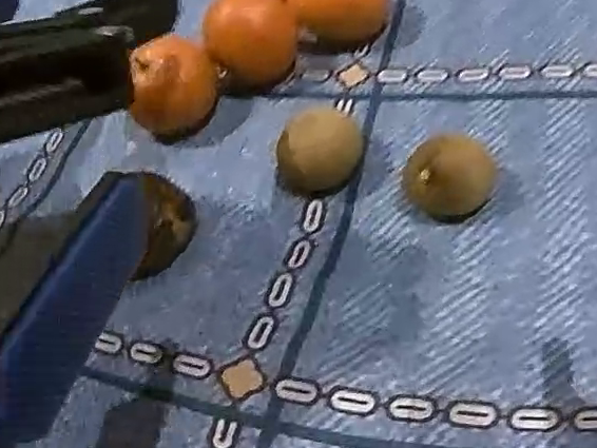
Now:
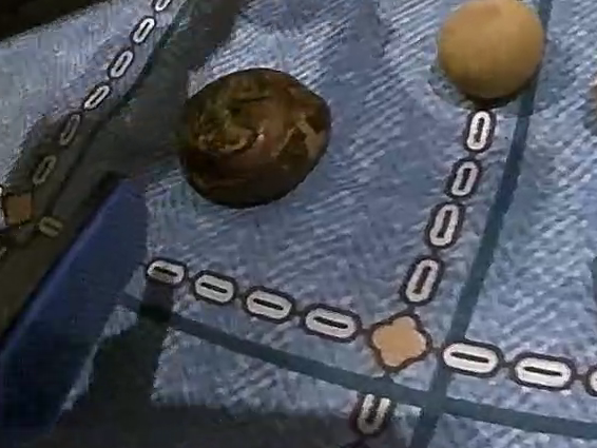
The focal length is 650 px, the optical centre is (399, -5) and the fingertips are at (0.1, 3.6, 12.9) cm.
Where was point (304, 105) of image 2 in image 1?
[171, 200]
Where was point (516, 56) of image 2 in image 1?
[333, 157]
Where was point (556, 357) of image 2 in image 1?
[363, 390]
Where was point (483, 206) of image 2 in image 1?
[312, 274]
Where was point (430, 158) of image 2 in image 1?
[274, 238]
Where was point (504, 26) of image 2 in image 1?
[322, 134]
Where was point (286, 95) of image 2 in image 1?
[158, 192]
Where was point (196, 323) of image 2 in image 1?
[95, 369]
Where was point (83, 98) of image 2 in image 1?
[6, 198]
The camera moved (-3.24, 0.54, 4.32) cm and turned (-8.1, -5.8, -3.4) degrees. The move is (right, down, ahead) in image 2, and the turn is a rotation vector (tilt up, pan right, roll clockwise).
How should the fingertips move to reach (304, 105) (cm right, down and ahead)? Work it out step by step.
Match in image 1: (171, 200)
Lens distortion: too large to triangulate
Depth by eye ≈ 16.9 cm
Right of the camera = (x - centre x) * depth / focal length = (304 - 399) * 16.9 / 650 = -2.5 cm
Down from the camera = (y - centre y) * depth / focal length = (105 - (-5)) * 16.9 / 650 = 2.9 cm
Offset = (right, down, depth) - fingertips = (-2.5, 2.9, 16.9) - (0.1, 3.6, 12.9) = (-2.6, -0.7, 4.0) cm
Would closing now pinch that exact spot? no
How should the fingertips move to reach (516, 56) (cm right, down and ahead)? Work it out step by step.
Match in image 1: (333, 157)
Lens distortion: small
Without the rotation = (333, 157) rotated by (8.1, 5.8, 3.4) degrees = (393, 59)
Shift in x = 393 - 516 = -123 px
Pixels from centre = 393 - 399 = -6 px
Depth = (focal length * move right - pixels from centre * move ahead) / shift = (650 * (-3.24) - (-6) * 4.32) / (-123) = (-2106 - (-25.92)) / (-123) = -2080.08 / (-123) = 16.9 cm
Right of the camera = (x - centre x) * depth / focal length = (516 - 399) * 16.9 / 650 = 3.0 cm
Down from the camera = (y - centre y) * depth / focal length = (56 - (-5)) * 16.9 / 650 = 1.6 cm
Offset = (right, down, depth) - fingertips = (3.0, 1.6, 16.9) - (0.1, 3.6, 12.9) = (2.9, -2.0, 4.0) cm
Would closing now pinch that exact spot? no
